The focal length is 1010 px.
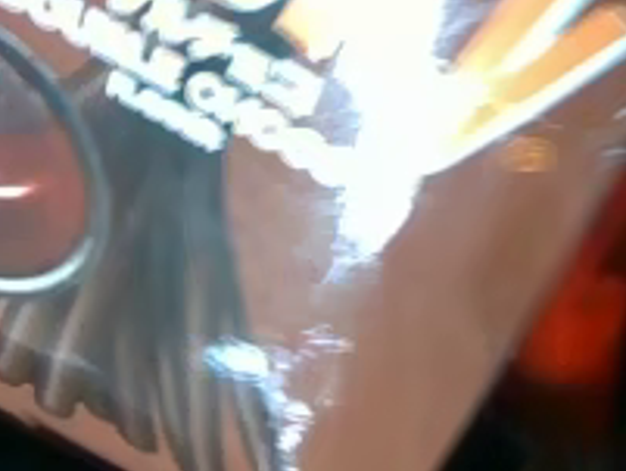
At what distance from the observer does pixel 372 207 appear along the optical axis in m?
0.092

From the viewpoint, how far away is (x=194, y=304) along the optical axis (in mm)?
105

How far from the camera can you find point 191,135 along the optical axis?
0.095m

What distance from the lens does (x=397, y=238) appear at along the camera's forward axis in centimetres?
9.3

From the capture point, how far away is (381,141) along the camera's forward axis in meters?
0.088

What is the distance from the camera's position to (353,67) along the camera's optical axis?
0.086 metres

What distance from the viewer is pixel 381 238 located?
9.4 centimetres

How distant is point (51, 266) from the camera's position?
0.360ft

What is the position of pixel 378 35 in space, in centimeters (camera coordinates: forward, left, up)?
(8.3, -0.5, 1.6)

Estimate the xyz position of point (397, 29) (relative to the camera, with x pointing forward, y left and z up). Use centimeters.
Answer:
(8.2, -0.7, 1.7)

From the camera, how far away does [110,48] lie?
0.307 ft
